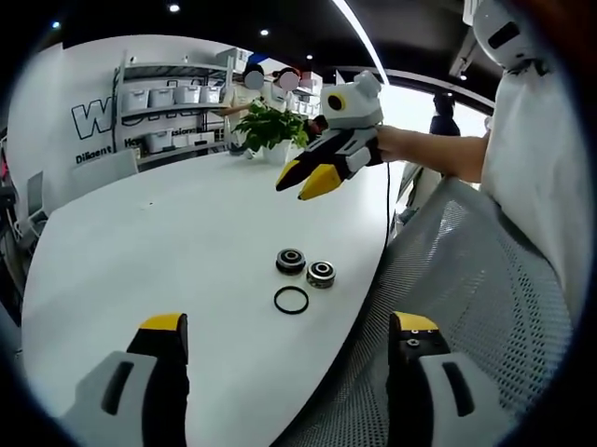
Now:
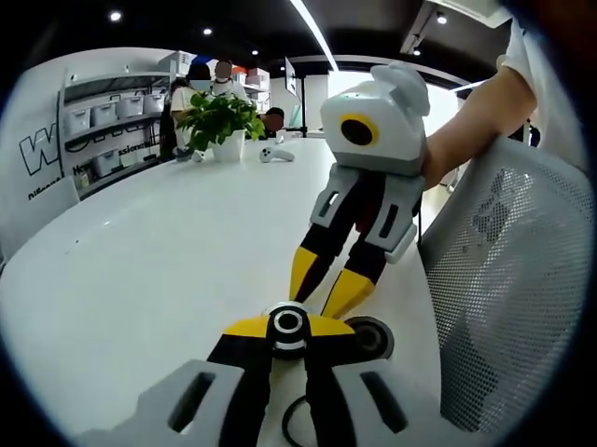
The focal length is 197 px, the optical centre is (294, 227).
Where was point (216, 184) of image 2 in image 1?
[264, 182]
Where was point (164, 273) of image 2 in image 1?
[229, 230]
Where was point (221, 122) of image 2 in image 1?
[273, 131]
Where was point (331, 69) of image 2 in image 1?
[382, 82]
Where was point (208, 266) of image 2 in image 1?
[256, 230]
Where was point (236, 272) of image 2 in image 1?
[271, 235]
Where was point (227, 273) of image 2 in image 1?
[266, 235]
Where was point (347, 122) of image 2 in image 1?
moved
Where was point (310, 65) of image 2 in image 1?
hidden
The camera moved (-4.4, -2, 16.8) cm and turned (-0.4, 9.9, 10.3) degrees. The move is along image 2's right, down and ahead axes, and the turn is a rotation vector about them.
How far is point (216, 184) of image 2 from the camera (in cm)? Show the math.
Same point in image 1: (264, 182)
Lens distortion: small
With the camera's turn undone = (264, 182) rotated by (0.4, -9.9, -10.3) degrees = (220, 188)
Shift in x = 220 - 216 = 4 px, too small to triangulate
Depth ≈ 46.0 cm
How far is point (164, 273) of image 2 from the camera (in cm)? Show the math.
Same point in image 1: (229, 230)
Lens distortion: too large to triangulate
Depth ≈ 18.2 cm
